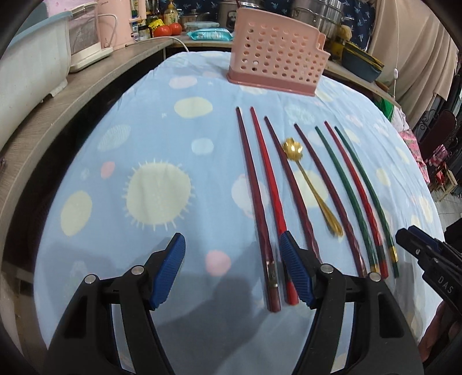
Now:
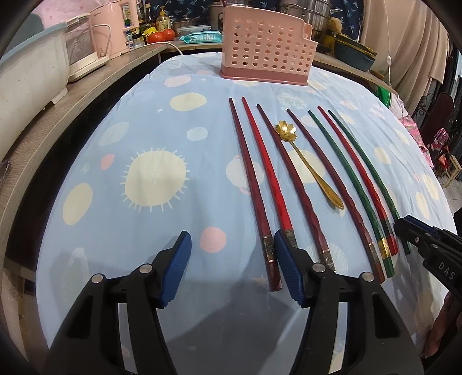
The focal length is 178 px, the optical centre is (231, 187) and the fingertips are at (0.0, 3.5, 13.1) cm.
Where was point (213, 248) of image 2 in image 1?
[218, 271]
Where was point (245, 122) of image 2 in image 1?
[252, 136]
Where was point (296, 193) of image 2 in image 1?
[299, 218]
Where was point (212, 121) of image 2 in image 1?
[218, 132]
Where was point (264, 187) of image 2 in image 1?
[268, 210]
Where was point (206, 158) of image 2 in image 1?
[212, 175]
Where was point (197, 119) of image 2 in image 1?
[203, 129]
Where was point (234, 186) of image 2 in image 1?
[238, 209]
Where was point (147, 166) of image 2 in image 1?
[151, 180]
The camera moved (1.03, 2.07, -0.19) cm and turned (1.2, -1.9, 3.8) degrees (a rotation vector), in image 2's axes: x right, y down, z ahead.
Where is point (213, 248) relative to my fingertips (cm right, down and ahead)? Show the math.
Match in image 1: (218, 271)
Lens distortion: too large to triangulate
Estimated depth ≈ 11.6 cm
Right of the camera ≈ -1.2 cm
Down from the camera ≈ 4.2 cm
From the fingertips = (right, down, depth) - fingertips = (-1.2, 4.2, 11.6) - (0.0, 3.5, 13.1) = (-1.2, 0.7, -1.5) cm
If I closed now, would that point be between the fingertips? yes
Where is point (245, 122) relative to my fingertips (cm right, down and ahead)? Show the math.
Match in image 1: (252, 136)
Lens distortion: too large to triangulate
Estimated depth ≈ 20.0 cm
Right of the camera ≈ 1.7 cm
Down from the camera ≈ -7.6 cm
From the fingertips = (right, down, depth) - fingertips = (1.7, -7.6, 20.0) - (0.0, 3.5, 13.1) = (1.7, -11.1, 6.9) cm
If I closed now, would that point be between the fingertips? no
